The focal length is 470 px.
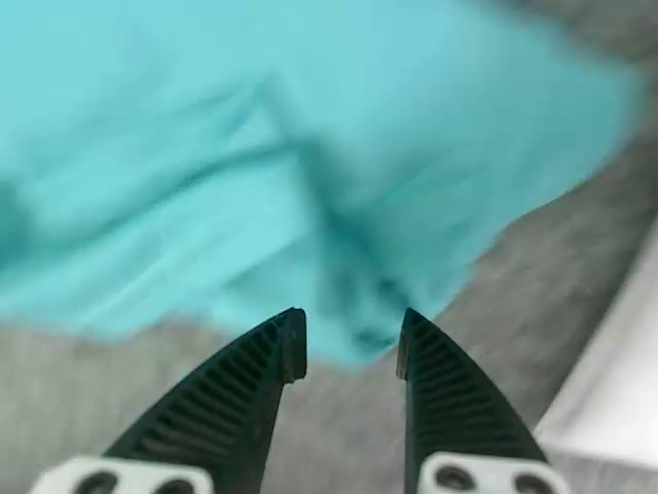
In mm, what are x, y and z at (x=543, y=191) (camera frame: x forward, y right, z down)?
(146, 69, -16)

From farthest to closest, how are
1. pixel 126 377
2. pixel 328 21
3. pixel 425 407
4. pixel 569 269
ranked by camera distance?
1. pixel 126 377
2. pixel 569 269
3. pixel 328 21
4. pixel 425 407

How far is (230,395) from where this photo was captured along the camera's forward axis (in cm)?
9.4

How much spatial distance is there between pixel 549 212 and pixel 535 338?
5.1 cm

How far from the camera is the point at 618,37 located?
12.5 cm

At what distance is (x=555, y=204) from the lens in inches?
5.85

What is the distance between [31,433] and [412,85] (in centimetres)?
22.8

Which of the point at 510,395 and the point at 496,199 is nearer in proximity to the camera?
the point at 496,199

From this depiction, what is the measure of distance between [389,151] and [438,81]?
2.4 centimetres

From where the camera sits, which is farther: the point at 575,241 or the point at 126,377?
the point at 126,377

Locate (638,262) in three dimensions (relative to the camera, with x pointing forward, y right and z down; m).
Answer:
(0.156, 0.105, 0.007)

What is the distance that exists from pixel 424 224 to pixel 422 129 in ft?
0.097

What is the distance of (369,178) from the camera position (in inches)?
5.50

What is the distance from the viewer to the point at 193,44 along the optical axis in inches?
5.21

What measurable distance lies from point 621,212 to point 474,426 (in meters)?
0.102

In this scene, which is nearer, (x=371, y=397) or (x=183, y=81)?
(x=183, y=81)

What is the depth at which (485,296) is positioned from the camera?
0.166 meters

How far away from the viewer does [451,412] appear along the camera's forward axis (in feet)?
0.295

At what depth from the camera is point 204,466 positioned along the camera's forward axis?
77 millimetres

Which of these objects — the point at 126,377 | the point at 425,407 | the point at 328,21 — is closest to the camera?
the point at 425,407

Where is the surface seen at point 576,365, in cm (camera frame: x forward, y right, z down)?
(17.9, 9.6, 4.7)

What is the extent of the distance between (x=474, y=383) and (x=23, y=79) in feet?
0.492

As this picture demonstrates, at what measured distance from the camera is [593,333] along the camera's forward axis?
171 mm
